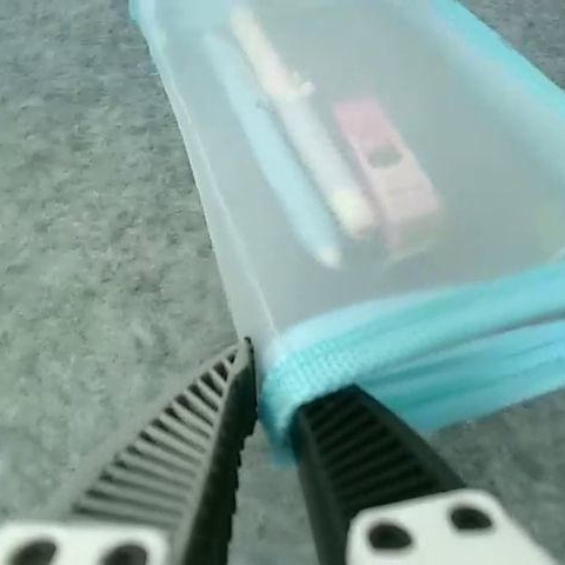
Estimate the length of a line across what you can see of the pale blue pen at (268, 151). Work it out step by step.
True span ~ 1.3 cm
Endpoints: (257, 158), (286, 142)
Span in the image = sqrt((286 - 257)**2 + (158 - 142)**2) = 33 px
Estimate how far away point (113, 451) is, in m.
0.090
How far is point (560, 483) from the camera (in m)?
0.160
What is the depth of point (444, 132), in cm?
20.1
